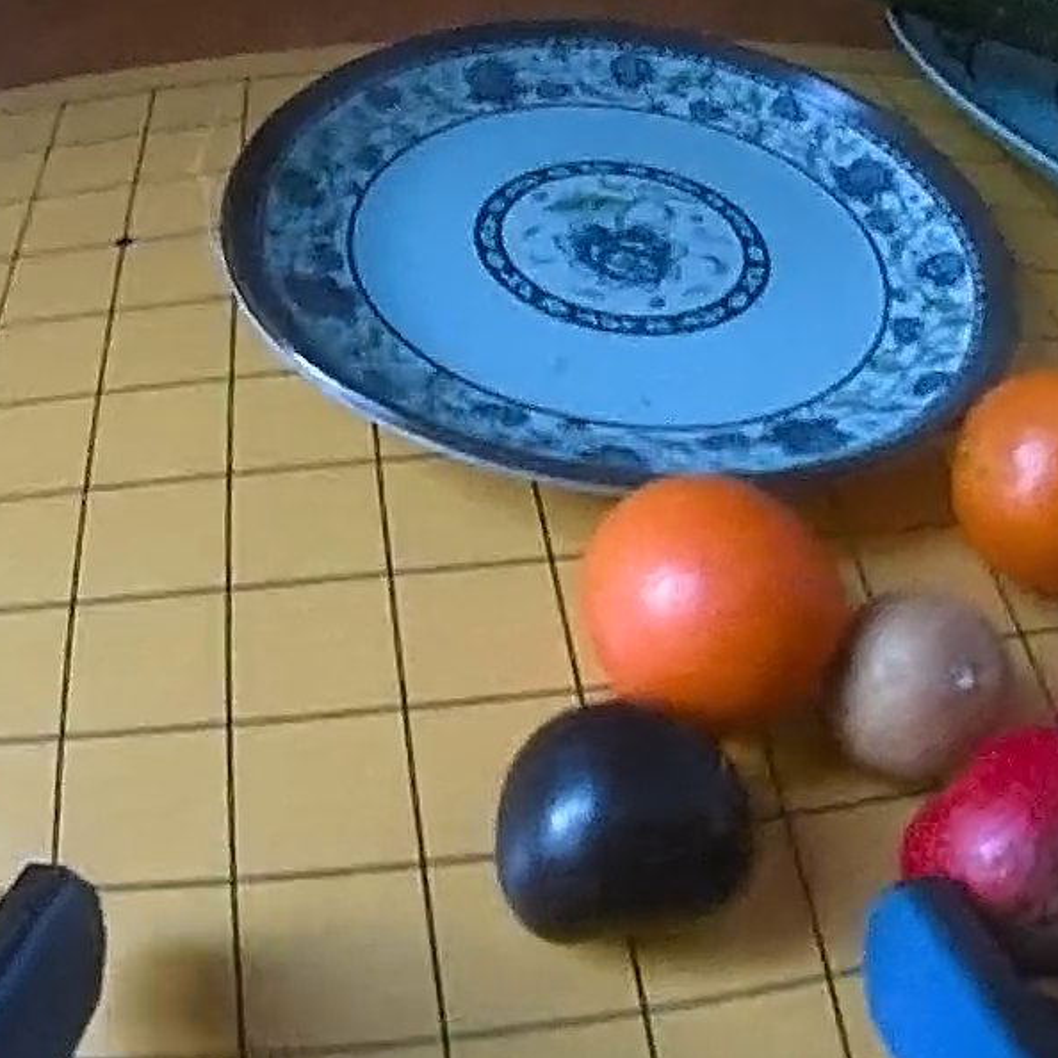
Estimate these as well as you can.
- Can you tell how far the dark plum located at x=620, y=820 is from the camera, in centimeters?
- 11.0 centimeters or so.
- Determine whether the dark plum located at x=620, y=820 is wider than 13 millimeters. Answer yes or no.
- Yes.
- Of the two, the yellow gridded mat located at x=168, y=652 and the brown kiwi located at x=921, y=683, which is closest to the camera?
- The brown kiwi, it seems.
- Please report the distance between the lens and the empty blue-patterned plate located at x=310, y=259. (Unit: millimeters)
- About 190 millimeters from the camera.
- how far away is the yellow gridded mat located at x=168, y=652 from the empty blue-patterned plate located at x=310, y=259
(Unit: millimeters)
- Estimated: 81 millimeters.
